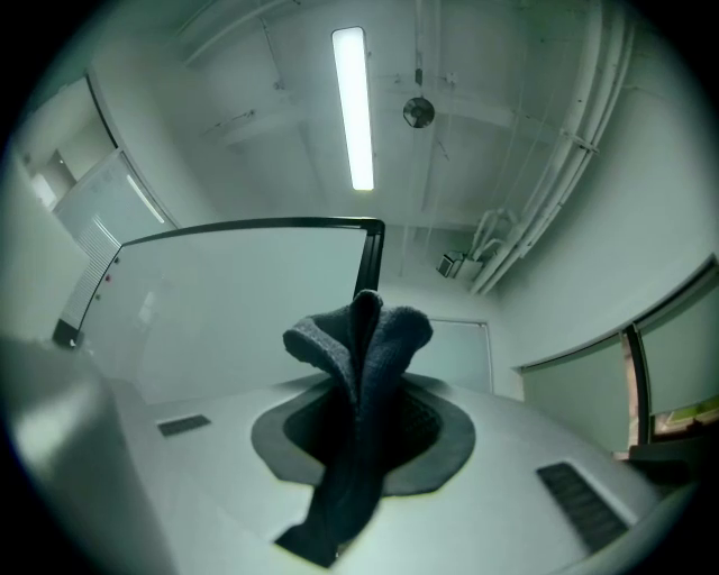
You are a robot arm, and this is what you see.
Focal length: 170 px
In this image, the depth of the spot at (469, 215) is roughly 6.8 feet.
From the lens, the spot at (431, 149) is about 5.0 feet away.
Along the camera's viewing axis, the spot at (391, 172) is 6.1 feet out.
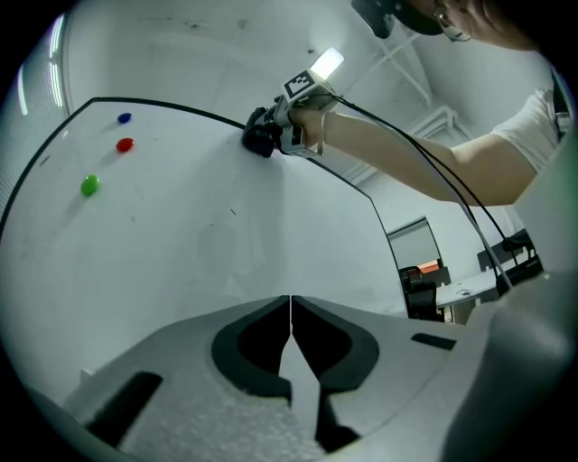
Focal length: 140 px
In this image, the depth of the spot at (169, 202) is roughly 0.4 feet.
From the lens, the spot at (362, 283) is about 1.0 feet away.
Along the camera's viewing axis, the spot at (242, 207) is 0.7 feet out.
